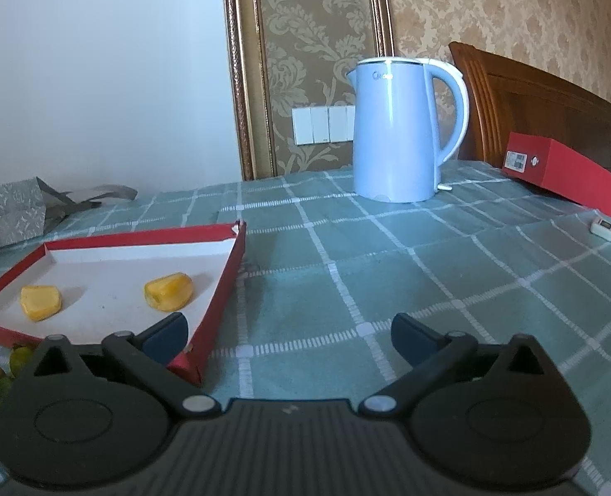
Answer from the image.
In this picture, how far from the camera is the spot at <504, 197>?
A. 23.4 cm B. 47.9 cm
B
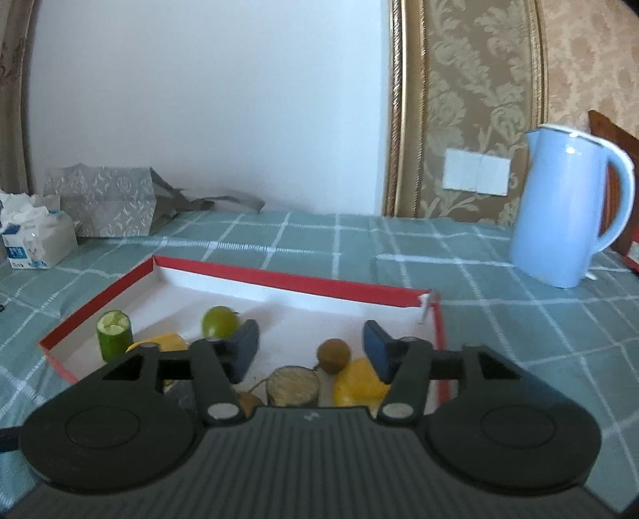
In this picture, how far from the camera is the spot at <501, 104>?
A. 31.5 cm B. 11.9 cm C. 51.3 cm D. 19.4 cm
C
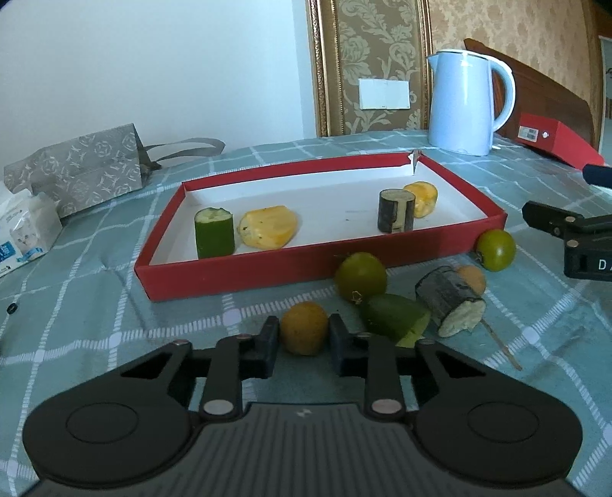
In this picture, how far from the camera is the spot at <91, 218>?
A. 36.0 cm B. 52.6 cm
A
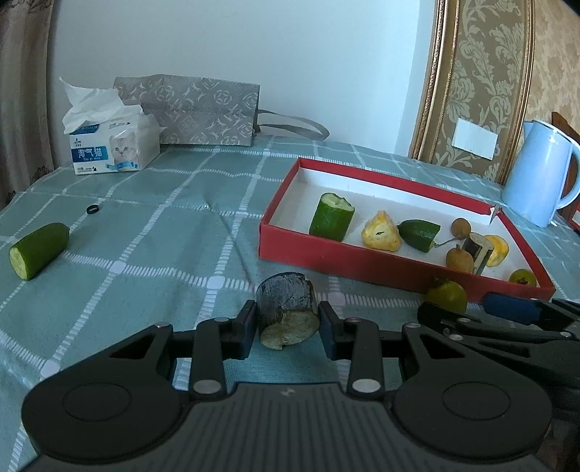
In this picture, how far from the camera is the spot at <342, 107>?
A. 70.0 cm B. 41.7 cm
A
